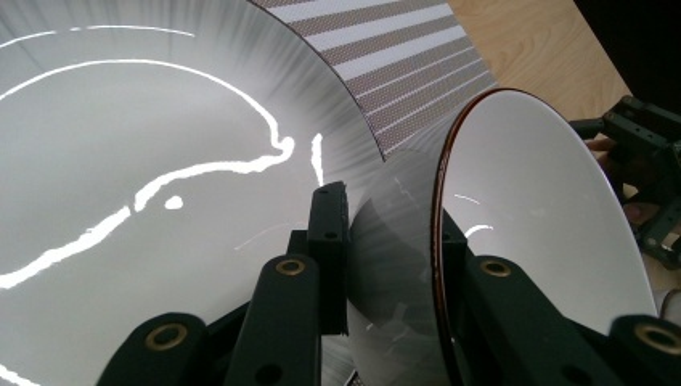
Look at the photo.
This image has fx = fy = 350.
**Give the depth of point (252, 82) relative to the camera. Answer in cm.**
16.5 centimeters

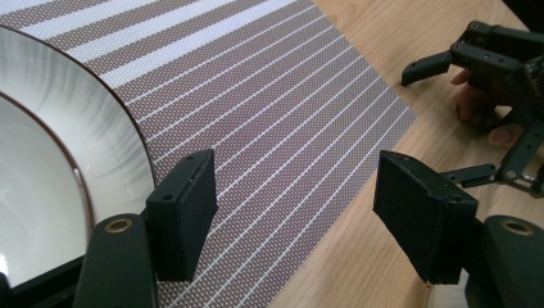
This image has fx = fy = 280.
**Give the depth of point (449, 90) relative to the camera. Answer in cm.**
28.7 centimeters

